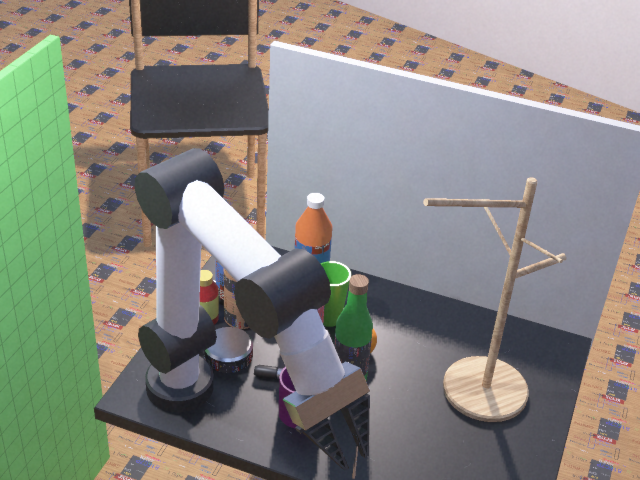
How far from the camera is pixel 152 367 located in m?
1.660

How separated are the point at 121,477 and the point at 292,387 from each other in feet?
3.710

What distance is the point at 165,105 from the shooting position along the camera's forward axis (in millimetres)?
3193

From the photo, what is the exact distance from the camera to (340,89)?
6.482 feet

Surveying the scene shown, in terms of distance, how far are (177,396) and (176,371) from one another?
0.043 m

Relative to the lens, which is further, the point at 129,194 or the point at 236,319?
the point at 129,194

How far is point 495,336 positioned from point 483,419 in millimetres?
143

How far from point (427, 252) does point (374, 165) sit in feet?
0.750

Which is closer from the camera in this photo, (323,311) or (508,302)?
(508,302)

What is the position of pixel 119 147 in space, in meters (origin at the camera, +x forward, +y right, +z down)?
(3.815, -0.766, -0.353)

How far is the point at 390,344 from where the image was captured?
70.17 inches

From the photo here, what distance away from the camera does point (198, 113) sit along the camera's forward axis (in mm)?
3165

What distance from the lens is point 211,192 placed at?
1358 millimetres

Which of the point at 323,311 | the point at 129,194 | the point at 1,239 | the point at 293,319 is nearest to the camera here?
the point at 293,319

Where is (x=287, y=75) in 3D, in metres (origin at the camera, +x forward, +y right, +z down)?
(2.003, -0.065, -0.330)

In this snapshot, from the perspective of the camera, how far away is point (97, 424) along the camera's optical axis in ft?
8.288

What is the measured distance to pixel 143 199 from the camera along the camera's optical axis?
139.0cm
